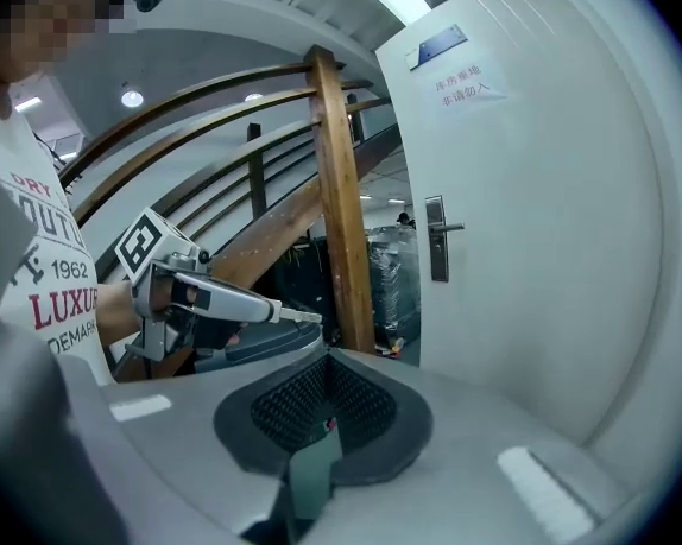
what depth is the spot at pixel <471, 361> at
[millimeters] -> 626 mm
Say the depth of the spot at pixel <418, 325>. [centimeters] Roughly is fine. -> 167 cm
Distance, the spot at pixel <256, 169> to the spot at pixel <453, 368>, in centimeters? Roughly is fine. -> 251 cm
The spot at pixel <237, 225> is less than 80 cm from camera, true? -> No
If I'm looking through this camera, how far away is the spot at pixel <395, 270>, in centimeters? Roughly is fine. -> 141 cm
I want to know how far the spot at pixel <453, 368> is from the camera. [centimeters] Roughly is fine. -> 70 cm
